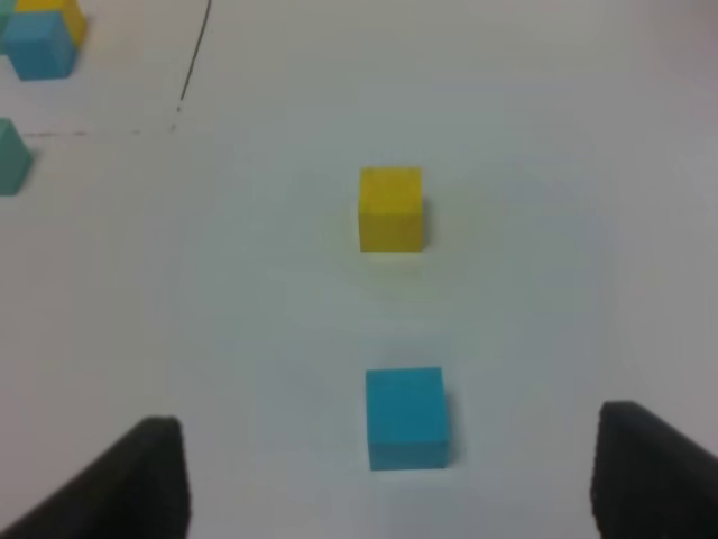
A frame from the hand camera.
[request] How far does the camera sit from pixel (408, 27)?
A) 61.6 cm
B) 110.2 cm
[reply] A)
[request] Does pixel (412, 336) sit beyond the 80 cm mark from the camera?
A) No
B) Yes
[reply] A)
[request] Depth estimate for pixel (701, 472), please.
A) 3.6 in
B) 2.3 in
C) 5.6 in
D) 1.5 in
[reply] A)
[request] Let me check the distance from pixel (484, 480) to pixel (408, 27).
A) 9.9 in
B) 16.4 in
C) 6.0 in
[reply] B)
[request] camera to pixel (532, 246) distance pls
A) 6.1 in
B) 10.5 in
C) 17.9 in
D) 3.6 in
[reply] C)
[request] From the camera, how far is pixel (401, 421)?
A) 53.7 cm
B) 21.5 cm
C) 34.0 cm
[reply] C)
